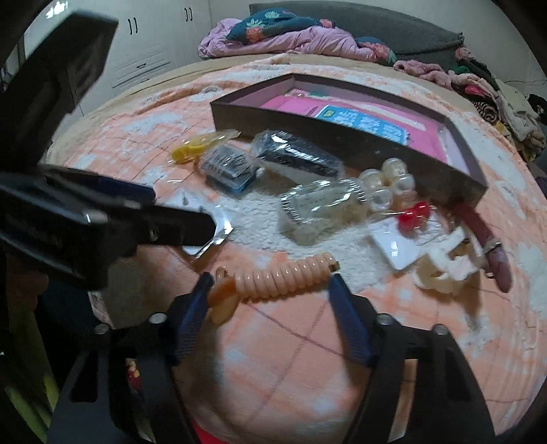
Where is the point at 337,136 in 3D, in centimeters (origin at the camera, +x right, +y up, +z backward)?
(5.7, 7.6, -16.2)

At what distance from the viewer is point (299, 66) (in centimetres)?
56.8

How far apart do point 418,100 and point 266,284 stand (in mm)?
635

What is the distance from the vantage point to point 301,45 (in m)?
1.054

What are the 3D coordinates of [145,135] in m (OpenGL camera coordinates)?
(-0.195, 0.138, -0.262)

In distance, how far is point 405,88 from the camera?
1.569 feet

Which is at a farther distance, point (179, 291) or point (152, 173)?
point (152, 173)

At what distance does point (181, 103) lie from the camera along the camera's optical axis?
1.161 feet

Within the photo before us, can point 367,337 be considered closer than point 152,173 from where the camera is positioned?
Yes

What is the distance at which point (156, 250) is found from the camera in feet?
0.466

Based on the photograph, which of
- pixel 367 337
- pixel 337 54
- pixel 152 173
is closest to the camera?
pixel 367 337

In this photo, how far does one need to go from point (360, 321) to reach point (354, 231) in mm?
80

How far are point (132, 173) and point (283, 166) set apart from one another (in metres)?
0.184

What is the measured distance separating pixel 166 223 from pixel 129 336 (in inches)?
1.95

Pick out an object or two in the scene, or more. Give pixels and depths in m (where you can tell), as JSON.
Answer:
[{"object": "maroon strap", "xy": [488, 237]}, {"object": "peach spiral hair tie", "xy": [280, 273]}, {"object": "open dark box", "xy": [308, 126], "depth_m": 0.171}, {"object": "bed", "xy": [302, 375], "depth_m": 0.089}]

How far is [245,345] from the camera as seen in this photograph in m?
0.102

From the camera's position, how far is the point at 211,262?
13.3 cm

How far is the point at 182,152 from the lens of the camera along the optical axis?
0.192m
